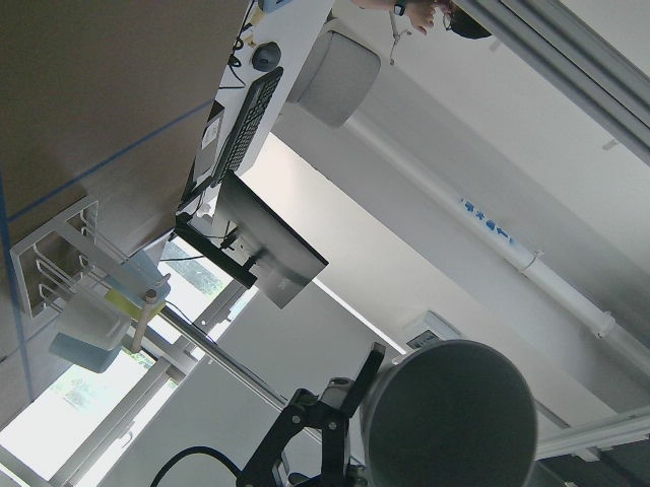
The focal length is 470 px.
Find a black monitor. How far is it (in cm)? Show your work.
Location: (262, 248)
Edge pixels: (215, 212), (300, 290)
Apparent span = √((300 − 215)² + (290 − 212)²) = 115 px
True span ≈ 30.8 cm
Distance from the camera = focal length × true span ÷ apparent span = 470 × 30.8 ÷ 115 = 125.9 cm
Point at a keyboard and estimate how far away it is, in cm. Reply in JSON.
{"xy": [262, 88], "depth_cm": 126.3}
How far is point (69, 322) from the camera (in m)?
0.667
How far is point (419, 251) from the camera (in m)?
2.480
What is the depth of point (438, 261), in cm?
249.8
